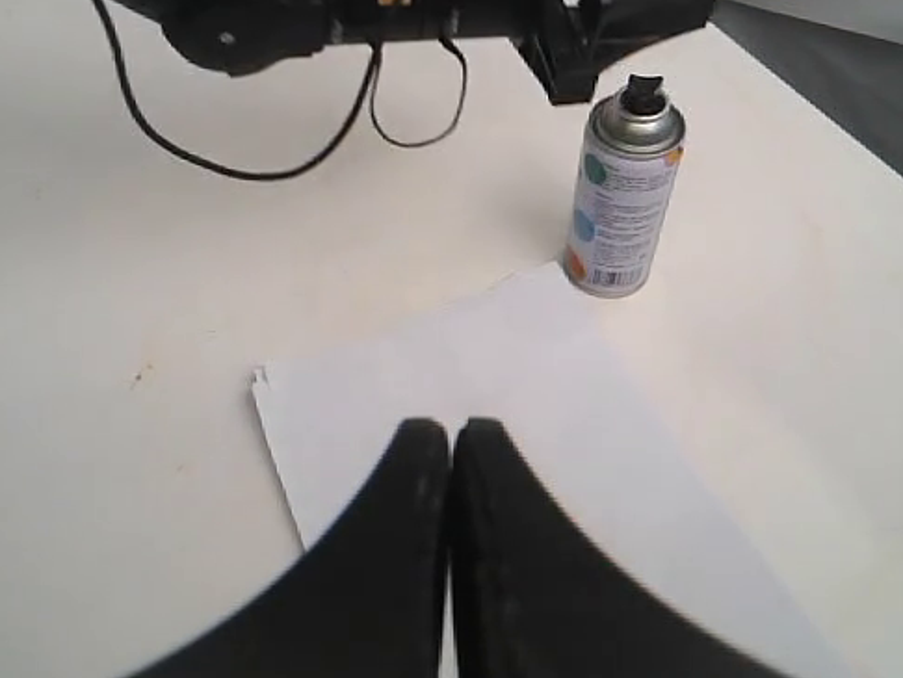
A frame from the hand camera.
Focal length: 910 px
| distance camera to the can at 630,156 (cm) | 54.4 |
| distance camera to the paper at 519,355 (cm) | 59.9 |
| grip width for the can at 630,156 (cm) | 5.7 |
